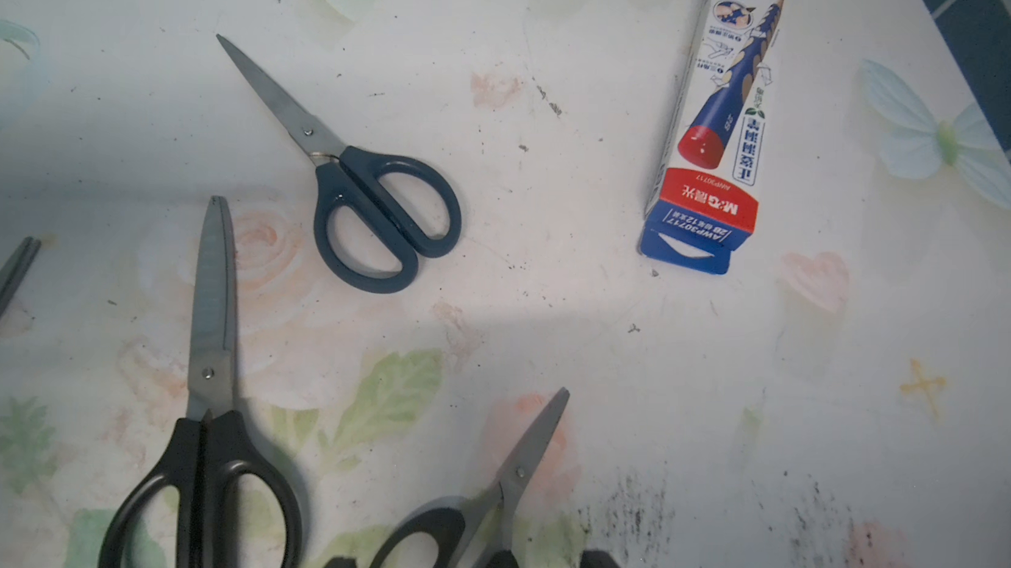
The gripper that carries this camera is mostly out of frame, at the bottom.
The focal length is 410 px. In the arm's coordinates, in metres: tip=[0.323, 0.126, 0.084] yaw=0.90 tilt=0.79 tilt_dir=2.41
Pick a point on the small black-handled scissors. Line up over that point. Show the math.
Small black-handled scissors: pixel (519, 475)
Going straight down, the gripper lands at: (444, 532)
Error right in the picture ≈ 0.030 m
Error up in the picture ≈ 0.020 m
Picture right, in the arm's axes = (cos(yaw), sin(yaw)) = (cos(0.90), sin(0.90)) = (0.622, 0.783)
Picture up, in the arm's axes = (-sin(yaw), cos(yaw)) = (-0.783, 0.622)
Move = error right · picture right + error up · picture up = 0.030 · (0.622, 0.783) + 0.020 · (-0.783, 0.622) = (0.003, 0.036) m
Target = tip + move = (0.323, 0.126) + (0.003, 0.036) = (0.326, 0.162) m
Length of the move = √(0.003² + 0.036²) = 0.036 m
Lined up already (within 0.02 m)? 0.036 ≥ 0.02, so no
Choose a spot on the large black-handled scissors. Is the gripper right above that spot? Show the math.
Large black-handled scissors: pixel (202, 514)
Going straight down, the gripper lands at: (444, 532)
Error right in the picture ≈ -0.092 m
Error up in the picture ≈ 0.005 m
Picture right, in the arm's axes = (cos(yaw), sin(yaw)) = (cos(0.90), sin(0.90)) = (0.622, 0.783)
Picture up, in the arm's axes = (-sin(yaw), cos(yaw)) = (-0.783, 0.622)
Move = error right · picture right + error up · picture up = -0.092 · (0.622, 0.783) + 0.005 · (-0.783, 0.622) = (-0.061, -0.069) m
Target = tip + move = (0.323, 0.126) + (-0.061, -0.069) = (0.262, 0.057) m
Length of the move = √((-0.061)² + (-0.069)²) = 0.092 m
Lined up (within 0.02 m)? 0.092 ≥ 0.02, so no
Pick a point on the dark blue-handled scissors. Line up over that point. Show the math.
Dark blue-handled scissors: pixel (382, 220)
Going straight down, the gripper lands at: (444, 532)
Error right in the picture ≈ -0.032 m
Error up in the picture ≈ 0.125 m
Picture right, in the arm's axes = (cos(yaw), sin(yaw)) = (cos(0.90), sin(0.90)) = (0.622, 0.783)
Picture up, in the arm's axes = (-sin(yaw), cos(yaw)) = (-0.783, 0.622)
Move = error right · picture right + error up · picture up = -0.032 · (0.622, 0.783) + 0.125 · (-0.783, 0.622) = (-0.118, 0.053) m
Target = tip + move = (0.323, 0.126) + (-0.118, 0.053) = (0.205, 0.179) m
Length of the move = √((-0.118)² + 0.053²) = 0.129 m
Lined up already (within 0.02 m)? 0.129 ≥ 0.02, so no
